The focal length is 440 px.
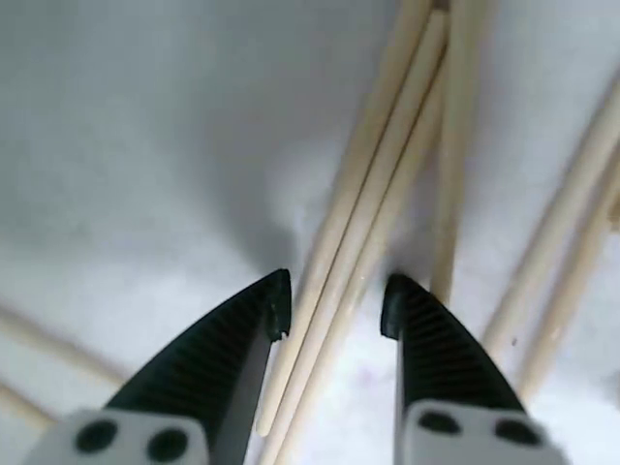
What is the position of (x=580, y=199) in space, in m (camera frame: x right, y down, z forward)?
(0.060, -0.008, 0.102)

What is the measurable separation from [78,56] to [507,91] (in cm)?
8.9

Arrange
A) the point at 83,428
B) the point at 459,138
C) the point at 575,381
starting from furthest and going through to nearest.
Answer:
the point at 575,381
the point at 459,138
the point at 83,428

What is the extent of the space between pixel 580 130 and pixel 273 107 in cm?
6.6

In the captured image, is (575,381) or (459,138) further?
(575,381)

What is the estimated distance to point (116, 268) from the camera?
11.7 cm

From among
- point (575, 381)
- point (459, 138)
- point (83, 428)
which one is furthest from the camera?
point (575, 381)

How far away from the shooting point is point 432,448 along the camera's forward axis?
0.070 meters

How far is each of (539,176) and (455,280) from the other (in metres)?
0.032

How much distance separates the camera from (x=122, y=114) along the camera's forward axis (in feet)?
0.316

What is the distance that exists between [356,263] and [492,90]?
0.051 meters

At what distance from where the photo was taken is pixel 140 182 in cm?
10.4

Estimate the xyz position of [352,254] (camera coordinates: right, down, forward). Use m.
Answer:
(0.008, 0.005, 0.111)

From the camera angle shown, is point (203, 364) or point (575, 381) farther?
point (575, 381)

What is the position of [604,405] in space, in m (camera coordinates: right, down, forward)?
(0.087, 0.053, 0.134)

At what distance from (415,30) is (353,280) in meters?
0.061

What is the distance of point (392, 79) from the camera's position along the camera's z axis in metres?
0.090

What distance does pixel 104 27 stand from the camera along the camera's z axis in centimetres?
8.8

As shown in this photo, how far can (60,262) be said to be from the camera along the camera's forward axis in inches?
4.59

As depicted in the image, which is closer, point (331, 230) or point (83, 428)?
point (83, 428)

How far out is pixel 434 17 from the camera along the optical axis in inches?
3.35

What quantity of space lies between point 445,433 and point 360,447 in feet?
0.285

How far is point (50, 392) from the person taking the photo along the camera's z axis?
142 mm
